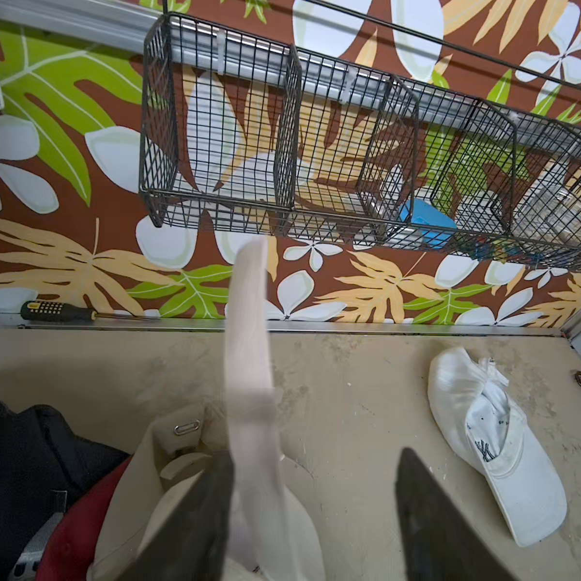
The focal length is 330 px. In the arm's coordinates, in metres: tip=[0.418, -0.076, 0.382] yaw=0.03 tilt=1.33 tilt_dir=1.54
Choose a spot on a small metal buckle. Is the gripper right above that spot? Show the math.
Small metal buckle: at (186, 428)
Going straight down, the gripper lands: below the image
Gap right in the image ≈ -0.074 m
Gap up in the image ≈ 0.121 m
Image right, in the arm's axes = (cos(yaw), sin(yaw)) = (cos(0.03), sin(0.03)) = (1.000, 0.030)
Image up, in the arm's axes = (-sin(yaw), cos(yaw)) = (-0.030, 1.000)
Move = gap right · image right + gap up · image up = -0.074 · (1.000, 0.030) + 0.121 · (-0.030, 1.000) = (-0.078, 0.119) m
Goal = tip + move = (0.418, -0.076) + (-0.078, 0.119) = (0.340, 0.043) m
Distance to move = √((-0.078)² + 0.119²) = 0.142 m
Lined up (within 0.02 m)? 0.142 ≥ 0.02, so no
